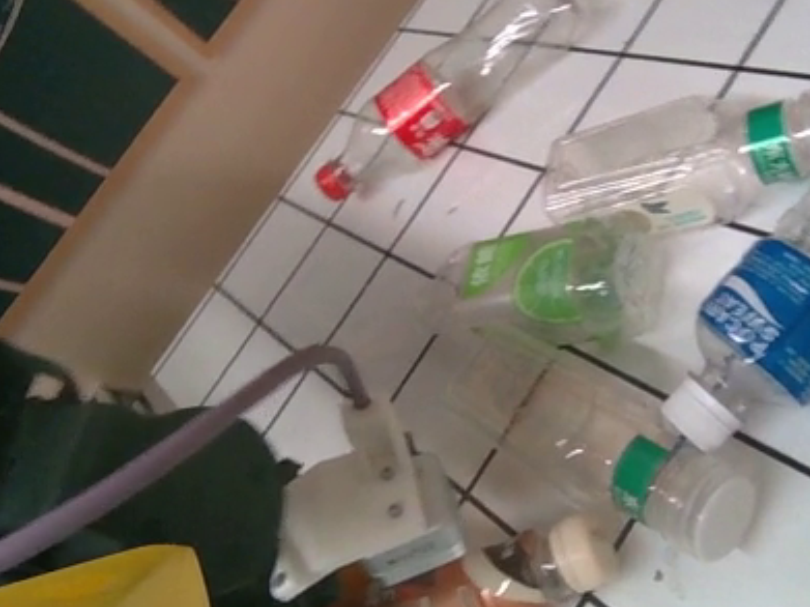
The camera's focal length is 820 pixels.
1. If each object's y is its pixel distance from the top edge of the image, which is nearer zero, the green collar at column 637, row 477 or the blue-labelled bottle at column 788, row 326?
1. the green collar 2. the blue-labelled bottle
2
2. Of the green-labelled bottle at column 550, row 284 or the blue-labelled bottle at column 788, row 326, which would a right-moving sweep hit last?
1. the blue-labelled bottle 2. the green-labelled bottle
1
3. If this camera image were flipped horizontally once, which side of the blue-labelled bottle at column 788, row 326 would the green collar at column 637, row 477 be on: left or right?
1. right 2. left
1
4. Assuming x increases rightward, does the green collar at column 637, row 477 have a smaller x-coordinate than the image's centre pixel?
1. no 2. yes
1
